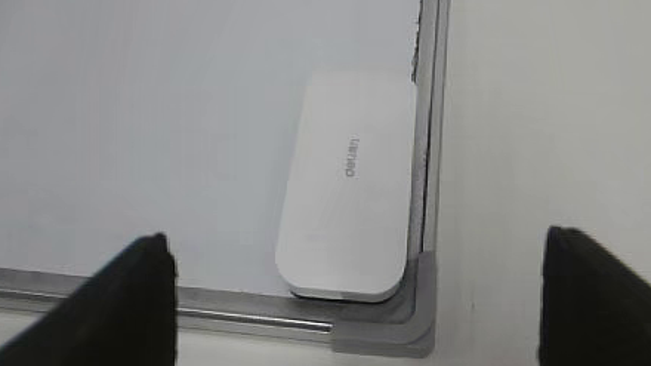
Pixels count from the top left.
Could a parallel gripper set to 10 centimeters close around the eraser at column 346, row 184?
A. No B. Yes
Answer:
B
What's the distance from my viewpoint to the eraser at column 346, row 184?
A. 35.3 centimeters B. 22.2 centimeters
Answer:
A
